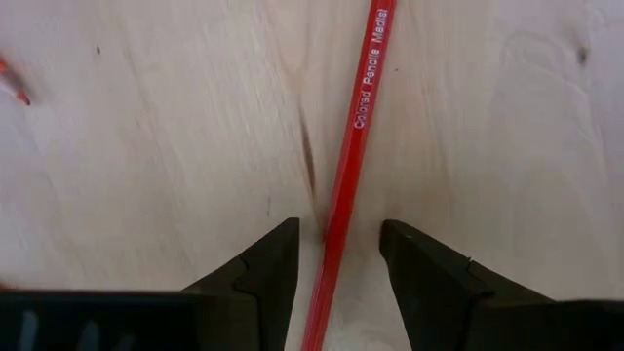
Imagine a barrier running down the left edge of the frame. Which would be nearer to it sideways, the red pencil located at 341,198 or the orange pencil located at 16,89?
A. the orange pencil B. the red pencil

A. the orange pencil

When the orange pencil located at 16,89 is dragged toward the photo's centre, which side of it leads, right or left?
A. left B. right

B. right

